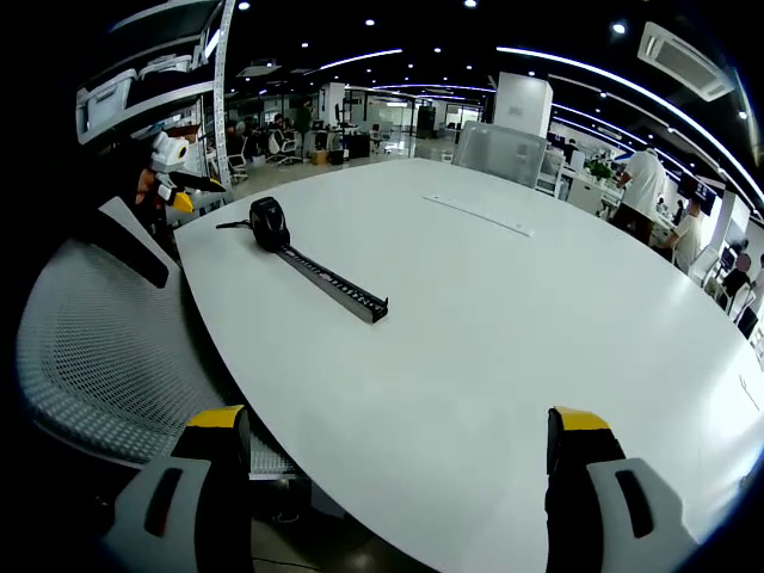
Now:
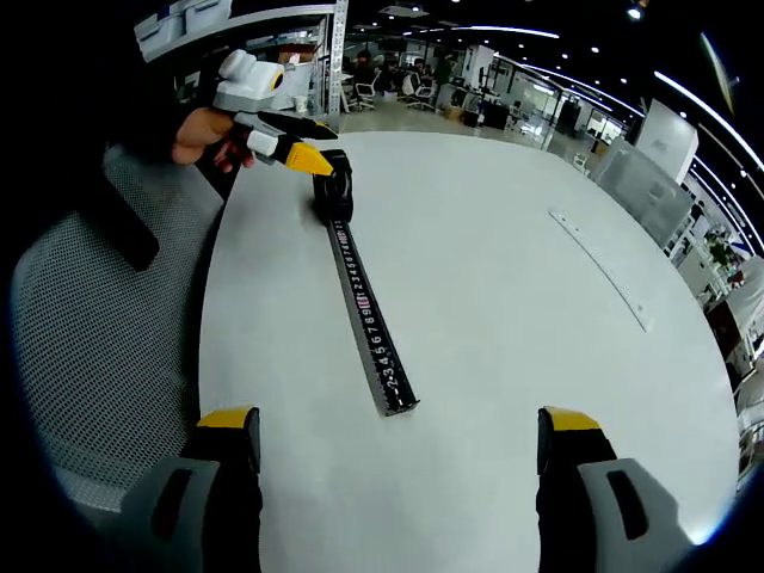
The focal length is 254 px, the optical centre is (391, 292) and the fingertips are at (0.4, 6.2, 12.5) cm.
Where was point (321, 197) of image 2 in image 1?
[263, 234]
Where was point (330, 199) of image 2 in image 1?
[272, 232]
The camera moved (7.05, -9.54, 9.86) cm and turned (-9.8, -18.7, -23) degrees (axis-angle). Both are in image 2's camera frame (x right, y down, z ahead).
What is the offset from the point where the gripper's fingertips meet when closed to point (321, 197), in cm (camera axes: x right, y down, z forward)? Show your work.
In image 1: (263, 234)
Lens distortion: too large to triangulate
Estimated depth ≈ 29.2 cm
Right of the camera ≈ -8.7 cm
Down from the camera ≈ -11.9 cm
From the fingertips = (right, down, depth) - fingertips = (-8.7, -11.9, 29.2) - (0.4, 6.2, 12.5) = (-9.1, -18.1, 16.7) cm
Is that point where the fingertips would close? no
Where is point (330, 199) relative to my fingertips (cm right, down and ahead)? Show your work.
In image 1: (272, 232)
Lens distortion: too large to triangulate
Estimated depth ≈ 28.5 cm
Right of the camera ≈ -7.4 cm
Down from the camera ≈ -11.2 cm
From the fingertips = (right, down, depth) - fingertips = (-7.4, -11.2, 28.5) - (0.4, 6.2, 12.5) = (-7.8, -17.4, 16.0) cm
Is that point where the fingertips would close? no
